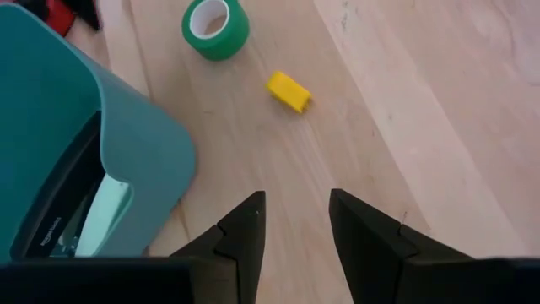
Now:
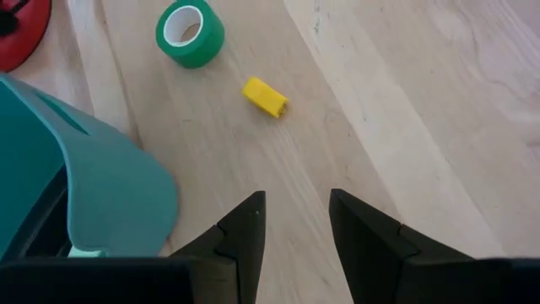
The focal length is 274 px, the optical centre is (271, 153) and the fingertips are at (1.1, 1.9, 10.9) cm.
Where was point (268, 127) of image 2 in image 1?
[290, 121]
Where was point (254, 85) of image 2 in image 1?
[278, 80]
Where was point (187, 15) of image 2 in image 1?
[214, 7]
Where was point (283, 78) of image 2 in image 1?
[308, 74]
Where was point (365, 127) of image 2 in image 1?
[390, 126]
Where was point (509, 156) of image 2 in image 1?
out of view
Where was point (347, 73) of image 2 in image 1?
[374, 70]
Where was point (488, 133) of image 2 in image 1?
[522, 137]
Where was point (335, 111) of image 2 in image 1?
[359, 108]
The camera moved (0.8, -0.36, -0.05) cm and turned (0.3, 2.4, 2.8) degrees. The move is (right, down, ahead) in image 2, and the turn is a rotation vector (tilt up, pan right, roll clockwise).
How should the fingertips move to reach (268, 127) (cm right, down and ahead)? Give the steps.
Match in image 1: (290, 121)
Lens distortion: small
With the camera's turn undone = (290, 121) rotated by (-0.3, -2.4, -2.8) degrees = (277, 122)
Parallax in x = 277 - 268 = 9 px, too small to triangulate
Estimated depth: about 23.9 cm
Right of the camera = (x - centre x) * depth / focal length = (268 - 271) * 23.9 / 274 = -0.3 cm
Down from the camera = (y - centre y) * depth / focal length = (127 - 153) * 23.9 / 274 = -2.3 cm
From the fingertips = (right, down, depth) - fingertips = (-0.3, -2.3, 23.9) - (1.1, 1.9, 10.9) = (-1.4, -4.2, 13.0) cm
Between the fingers? no
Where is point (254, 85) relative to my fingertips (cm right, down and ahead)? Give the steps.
Match in image 1: (278, 80)
Lens distortion: small
With the camera's turn undone = (278, 80) rotated by (-0.3, -2.4, -2.8) degrees = (263, 82)
Parallax in x = 263 - 254 = 9 px, too small to triangulate
Estimated depth: about 22.4 cm
Right of the camera = (x - centre x) * depth / focal length = (254 - 271) * 22.4 / 274 = -1.4 cm
Down from the camera = (y - centre y) * depth / focal length = (85 - 153) * 22.4 / 274 = -5.6 cm
From the fingertips = (right, down, depth) - fingertips = (-1.4, -5.6, 22.4) - (1.1, 1.9, 10.9) = (-2.5, -7.5, 11.5) cm
Between the fingers? no
